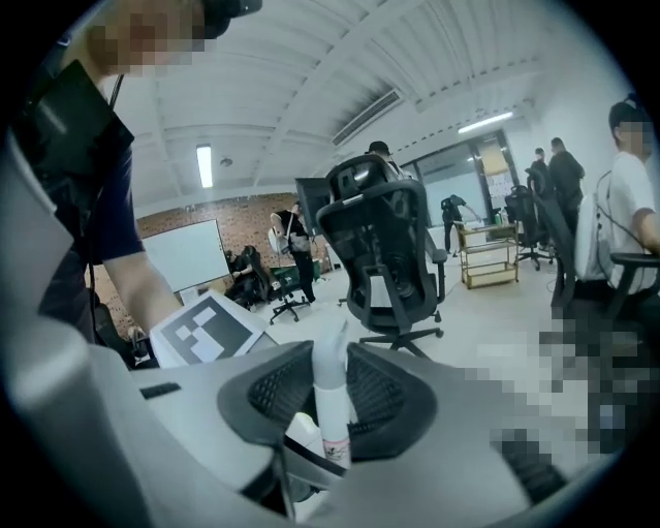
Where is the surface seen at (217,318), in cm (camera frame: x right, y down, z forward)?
(-9.3, 4.6, 10.9)

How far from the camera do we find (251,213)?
3.38m

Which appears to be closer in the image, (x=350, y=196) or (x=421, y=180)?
(x=350, y=196)

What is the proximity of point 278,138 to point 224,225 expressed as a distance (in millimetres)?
2147

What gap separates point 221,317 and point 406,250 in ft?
2.30

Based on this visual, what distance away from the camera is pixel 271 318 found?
213.9 cm

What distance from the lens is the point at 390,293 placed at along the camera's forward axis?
69.5 centimetres

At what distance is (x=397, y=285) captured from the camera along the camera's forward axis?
2.416 feet

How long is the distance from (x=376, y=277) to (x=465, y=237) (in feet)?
5.08

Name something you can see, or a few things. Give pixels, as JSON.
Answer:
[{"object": "thin white handle", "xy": [331, 404]}]

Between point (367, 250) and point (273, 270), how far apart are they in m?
3.04

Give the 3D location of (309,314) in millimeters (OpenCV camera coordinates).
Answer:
(-284, 699, 2083)

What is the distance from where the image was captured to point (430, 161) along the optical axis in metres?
3.48

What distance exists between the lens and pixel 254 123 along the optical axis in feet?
5.66

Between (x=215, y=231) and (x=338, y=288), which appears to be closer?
(x=215, y=231)

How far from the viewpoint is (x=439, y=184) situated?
139.99 inches

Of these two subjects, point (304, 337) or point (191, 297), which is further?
point (191, 297)

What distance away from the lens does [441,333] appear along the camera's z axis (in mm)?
1036
